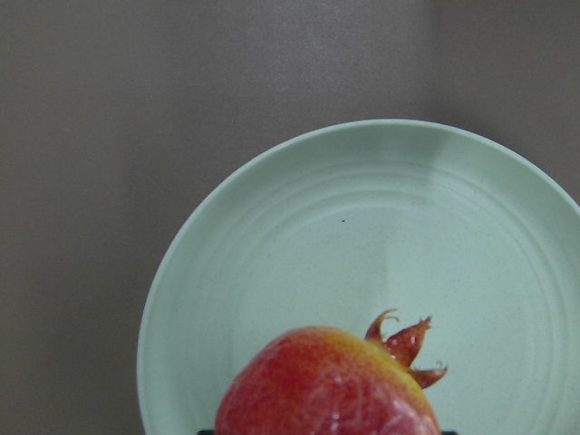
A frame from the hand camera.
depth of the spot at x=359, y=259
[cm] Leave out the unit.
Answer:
21.4
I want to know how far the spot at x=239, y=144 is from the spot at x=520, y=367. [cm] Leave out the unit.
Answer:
18.6
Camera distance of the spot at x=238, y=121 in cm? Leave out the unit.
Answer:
21.8
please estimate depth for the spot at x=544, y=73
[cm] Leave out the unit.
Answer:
22.0
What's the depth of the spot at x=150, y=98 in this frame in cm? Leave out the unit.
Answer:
21.7
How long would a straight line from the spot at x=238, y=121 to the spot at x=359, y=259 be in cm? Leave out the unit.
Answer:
9.5
